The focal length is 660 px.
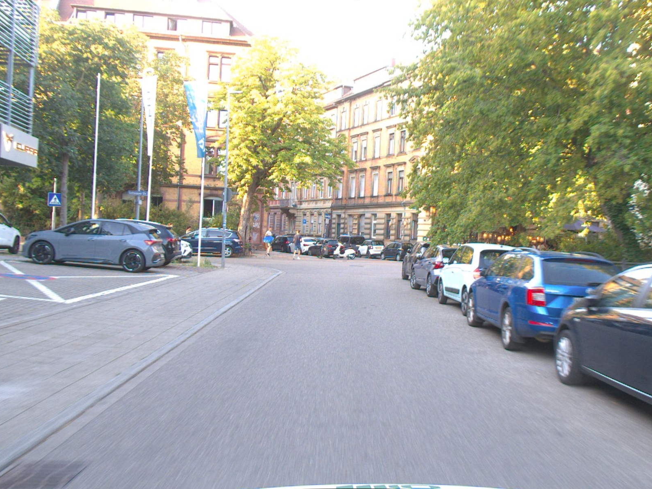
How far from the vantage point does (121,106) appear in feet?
93.8

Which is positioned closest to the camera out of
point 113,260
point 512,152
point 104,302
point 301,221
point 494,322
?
point 494,322

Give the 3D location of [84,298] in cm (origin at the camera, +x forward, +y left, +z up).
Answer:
(1380, 497, -106)

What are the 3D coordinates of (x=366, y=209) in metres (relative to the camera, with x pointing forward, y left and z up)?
(64.24, -3.96, 3.30)

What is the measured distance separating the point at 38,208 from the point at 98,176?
15.1m

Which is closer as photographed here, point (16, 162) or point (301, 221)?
point (16, 162)

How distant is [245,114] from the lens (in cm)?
3886

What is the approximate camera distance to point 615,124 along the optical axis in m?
14.1

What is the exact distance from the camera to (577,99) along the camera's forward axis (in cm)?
1625

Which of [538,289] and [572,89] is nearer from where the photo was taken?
[538,289]

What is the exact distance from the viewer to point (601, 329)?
22.1 ft

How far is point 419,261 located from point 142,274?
8.84m

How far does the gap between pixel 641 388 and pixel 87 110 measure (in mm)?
26228

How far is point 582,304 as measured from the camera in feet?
24.4

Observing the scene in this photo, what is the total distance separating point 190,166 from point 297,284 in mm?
32506

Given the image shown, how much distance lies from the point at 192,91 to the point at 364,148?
3979 centimetres

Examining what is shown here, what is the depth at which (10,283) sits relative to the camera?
1508 centimetres

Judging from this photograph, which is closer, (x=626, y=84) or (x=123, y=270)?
(x=626, y=84)

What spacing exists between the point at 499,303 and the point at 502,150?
8.22m

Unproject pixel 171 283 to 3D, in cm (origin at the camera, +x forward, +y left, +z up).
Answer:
(1883, 436, -106)

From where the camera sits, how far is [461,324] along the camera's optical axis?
1267 centimetres

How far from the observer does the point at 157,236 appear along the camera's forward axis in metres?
21.6

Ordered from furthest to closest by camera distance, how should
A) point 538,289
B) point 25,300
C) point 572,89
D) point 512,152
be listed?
point 572,89 > point 512,152 > point 25,300 > point 538,289
